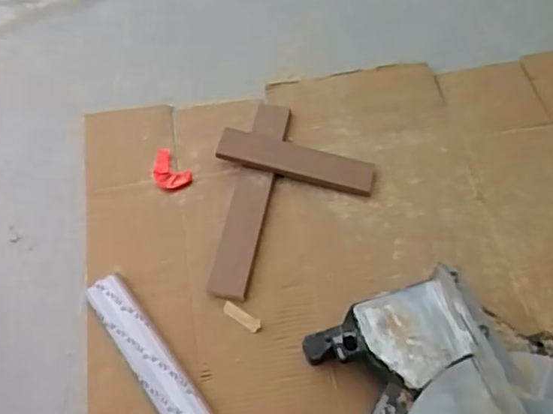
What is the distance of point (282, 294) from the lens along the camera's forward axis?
0.715 m

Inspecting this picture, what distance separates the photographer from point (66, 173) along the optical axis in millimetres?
819

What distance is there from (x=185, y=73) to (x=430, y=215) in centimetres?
44.7

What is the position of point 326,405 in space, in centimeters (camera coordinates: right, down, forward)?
(5.5, 21.9, 65.2)

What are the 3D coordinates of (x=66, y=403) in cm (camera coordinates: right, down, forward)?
(-23.9, 22.4, 65.9)

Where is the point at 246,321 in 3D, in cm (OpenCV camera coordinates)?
(-3.6, 13.6, 69.8)

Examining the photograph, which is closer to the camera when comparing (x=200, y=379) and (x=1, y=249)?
(x=200, y=379)

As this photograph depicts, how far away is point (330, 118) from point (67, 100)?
15.89 inches

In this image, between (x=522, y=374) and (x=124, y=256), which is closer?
(x=522, y=374)

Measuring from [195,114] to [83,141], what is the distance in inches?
6.65

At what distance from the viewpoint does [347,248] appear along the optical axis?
74.8 centimetres

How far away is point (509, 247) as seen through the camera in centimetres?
74.1

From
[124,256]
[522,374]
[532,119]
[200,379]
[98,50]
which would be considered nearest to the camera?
[522,374]

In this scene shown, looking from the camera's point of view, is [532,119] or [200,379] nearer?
[200,379]

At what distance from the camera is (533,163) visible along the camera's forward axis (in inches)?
31.23

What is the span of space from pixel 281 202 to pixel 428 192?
0.194m

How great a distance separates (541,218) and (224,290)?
408 millimetres

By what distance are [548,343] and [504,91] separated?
0.376 meters

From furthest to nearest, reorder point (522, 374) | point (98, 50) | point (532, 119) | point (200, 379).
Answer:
point (98, 50) > point (532, 119) > point (200, 379) > point (522, 374)

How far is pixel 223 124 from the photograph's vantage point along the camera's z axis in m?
0.839

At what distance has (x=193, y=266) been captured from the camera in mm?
728

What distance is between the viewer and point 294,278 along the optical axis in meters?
0.726

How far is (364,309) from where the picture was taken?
627 mm
